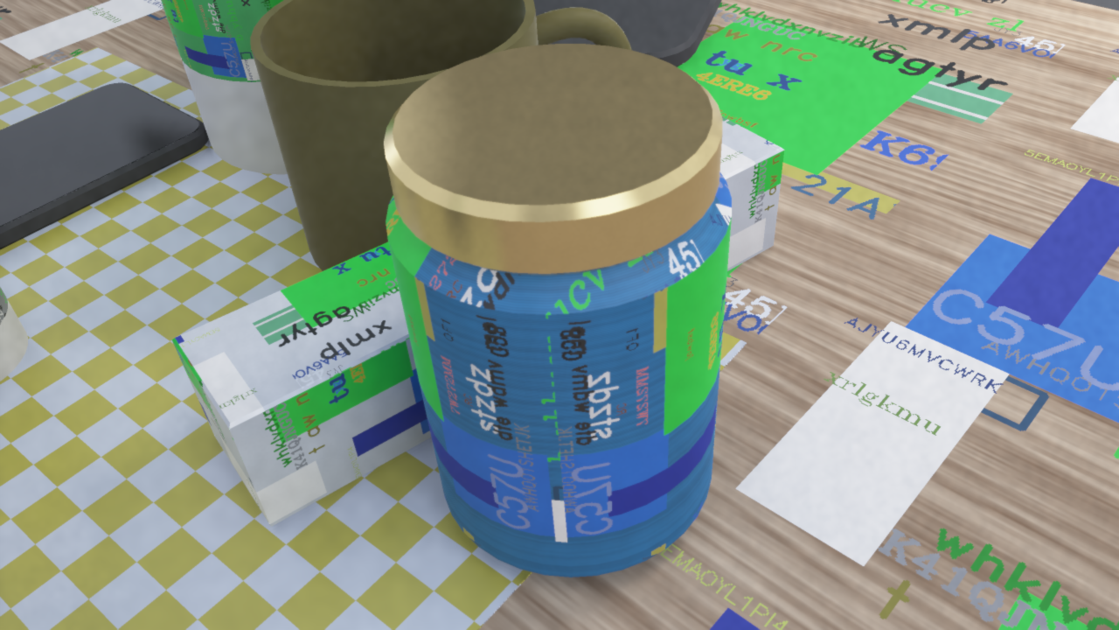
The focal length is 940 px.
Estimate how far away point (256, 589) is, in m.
0.229
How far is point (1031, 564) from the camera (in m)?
0.222
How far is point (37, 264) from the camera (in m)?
0.336
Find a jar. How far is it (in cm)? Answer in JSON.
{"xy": [565, 297], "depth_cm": 16.6}
